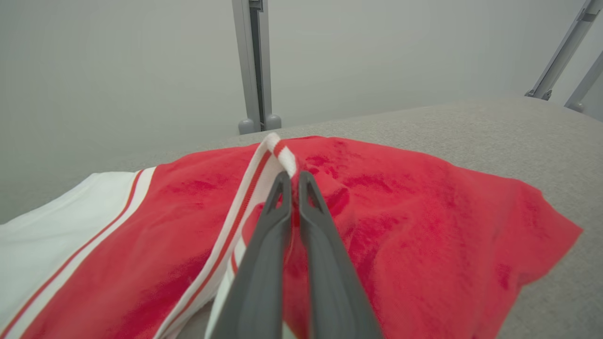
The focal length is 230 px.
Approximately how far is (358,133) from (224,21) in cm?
35.1

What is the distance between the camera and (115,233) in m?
0.16

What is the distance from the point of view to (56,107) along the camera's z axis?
43.3 cm

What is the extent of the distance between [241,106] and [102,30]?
28.3cm

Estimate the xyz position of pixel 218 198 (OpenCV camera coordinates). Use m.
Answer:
(-0.064, 0.029, 0.181)

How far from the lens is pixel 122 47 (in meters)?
0.41

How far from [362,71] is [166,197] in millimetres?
552

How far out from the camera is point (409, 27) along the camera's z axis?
1.797 feet

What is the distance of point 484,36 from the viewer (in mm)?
617

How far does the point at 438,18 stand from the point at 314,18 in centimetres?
32.0

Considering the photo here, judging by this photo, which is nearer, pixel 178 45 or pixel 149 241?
pixel 149 241

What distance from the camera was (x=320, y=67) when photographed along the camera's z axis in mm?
556

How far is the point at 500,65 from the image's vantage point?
0.69 meters

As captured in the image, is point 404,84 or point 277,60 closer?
point 277,60

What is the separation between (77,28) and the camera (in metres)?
0.37

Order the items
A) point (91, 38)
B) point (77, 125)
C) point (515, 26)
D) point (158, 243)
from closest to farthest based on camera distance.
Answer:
point (158, 243), point (91, 38), point (77, 125), point (515, 26)

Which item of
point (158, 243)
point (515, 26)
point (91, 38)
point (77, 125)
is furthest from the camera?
point (515, 26)

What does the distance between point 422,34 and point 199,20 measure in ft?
1.70

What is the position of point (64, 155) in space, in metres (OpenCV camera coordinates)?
(-0.527, -0.016, 0.493)

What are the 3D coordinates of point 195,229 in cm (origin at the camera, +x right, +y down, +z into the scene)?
(-6.9, 4.4, 15.1)

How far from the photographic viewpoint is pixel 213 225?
0.507ft

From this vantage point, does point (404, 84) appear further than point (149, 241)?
Yes

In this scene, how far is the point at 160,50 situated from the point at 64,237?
1.268 ft
